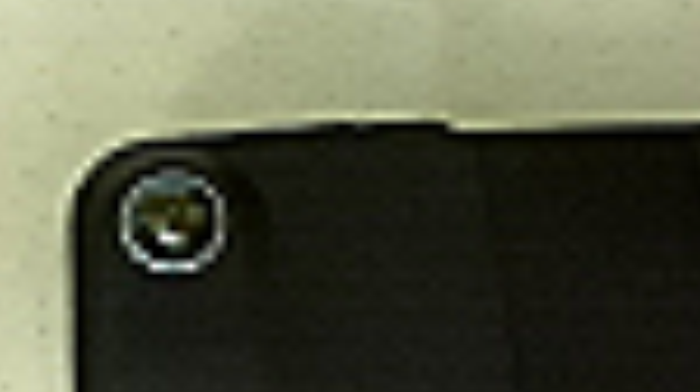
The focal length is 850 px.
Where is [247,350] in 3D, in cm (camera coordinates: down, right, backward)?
(8.1, -5.3, -44.4)

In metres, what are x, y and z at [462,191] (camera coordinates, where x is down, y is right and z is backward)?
(-0.003, 0.065, -0.484)

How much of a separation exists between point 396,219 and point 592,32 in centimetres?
47.2

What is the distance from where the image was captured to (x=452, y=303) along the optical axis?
18.09 inches

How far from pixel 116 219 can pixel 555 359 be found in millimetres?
258

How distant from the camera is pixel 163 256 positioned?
450 millimetres

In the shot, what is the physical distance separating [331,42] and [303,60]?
36mm

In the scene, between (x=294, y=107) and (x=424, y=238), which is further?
(x=294, y=107)

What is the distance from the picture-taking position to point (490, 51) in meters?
0.850

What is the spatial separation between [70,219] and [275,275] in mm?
110

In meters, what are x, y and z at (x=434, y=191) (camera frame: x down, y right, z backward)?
(-0.003, 0.049, -0.483)

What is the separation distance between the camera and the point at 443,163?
1.609ft

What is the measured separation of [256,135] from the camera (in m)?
0.487

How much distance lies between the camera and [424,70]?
0.847 meters

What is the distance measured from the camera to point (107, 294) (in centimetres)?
44.5

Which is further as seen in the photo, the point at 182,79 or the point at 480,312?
the point at 182,79

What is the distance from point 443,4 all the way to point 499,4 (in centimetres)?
5.7

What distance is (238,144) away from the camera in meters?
0.482

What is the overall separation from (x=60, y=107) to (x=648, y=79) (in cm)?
56.7

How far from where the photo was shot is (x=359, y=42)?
2.771 feet
